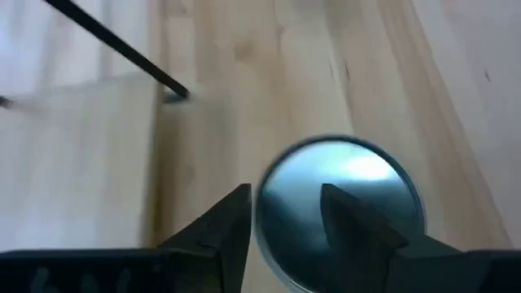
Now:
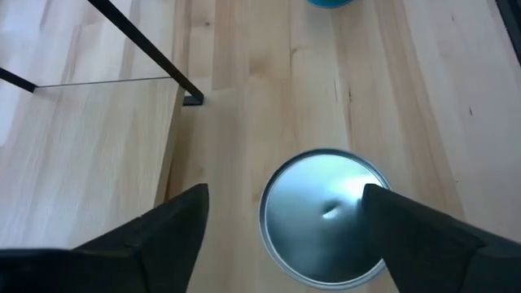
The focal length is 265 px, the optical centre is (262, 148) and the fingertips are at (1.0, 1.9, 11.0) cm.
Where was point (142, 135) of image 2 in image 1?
[123, 141]
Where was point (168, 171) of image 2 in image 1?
[156, 176]
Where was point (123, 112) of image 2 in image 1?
[102, 118]
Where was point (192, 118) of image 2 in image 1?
[176, 116]
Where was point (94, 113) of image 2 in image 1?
[72, 121]
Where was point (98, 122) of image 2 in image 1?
[78, 130]
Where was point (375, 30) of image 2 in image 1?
out of view
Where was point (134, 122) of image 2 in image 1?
[114, 127]
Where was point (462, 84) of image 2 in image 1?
[474, 46]
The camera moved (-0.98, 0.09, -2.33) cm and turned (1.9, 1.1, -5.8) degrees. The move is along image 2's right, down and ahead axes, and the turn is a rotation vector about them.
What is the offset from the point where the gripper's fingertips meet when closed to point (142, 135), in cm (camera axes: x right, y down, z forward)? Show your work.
In image 1: (123, 141)
Lens distortion: small
Corrected for the turn = (123, 141) rotated by (-1.9, -1.1, 5.8) degrees = (118, 135)
Parallax in x = 118 - 142 = -24 px
Pixels from centre = 118 - 262 = -144 px
Depth = (focal length × move right - pixels from centre × move ahead) / parallax = (265 × (-0.98) - (-144) × (-2.33)) / (-24) = (-259.7 - 335.52) / (-24) = -595.22 / (-24) = 24.8 cm
Right of the camera ≈ -11.4 cm
Down from the camera ≈ -1.3 cm
From the fingertips = (right, down, depth) - fingertips = (-11.4, -1.3, 24.8) - (1.0, 1.9, 11.0) = (-12.4, -3.2, 13.8) cm
Would closing now pinch that exact spot? no
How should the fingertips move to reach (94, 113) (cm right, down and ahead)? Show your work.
In image 1: (72, 121)
Lens distortion: small
Corrected for the turn = (72, 121) rotated by (-1.9, -1.1, 5.8) degrees = (68, 110)
Parallax in x = 68 - 94 = -26 px
Pixels from centre = 68 - 262 = -194 px
Depth = (focal length × move right - pixels from centre × move ahead) / parallax = (265 × (-0.98) - (-194) × (-2.33)) / (-26) = (-259.7 - 452.02) / (-26) = -711.72 / (-26) = 27.4 cm
Right of the camera ≈ -17.7 cm
Down from the camera ≈ -3.7 cm
From the fingertips = (right, down, depth) - fingertips = (-17.7, -3.7, 27.4) - (1.0, 1.9, 11.0) = (-18.7, -5.6, 16.4) cm
Would closing now pinch that exact spot? no
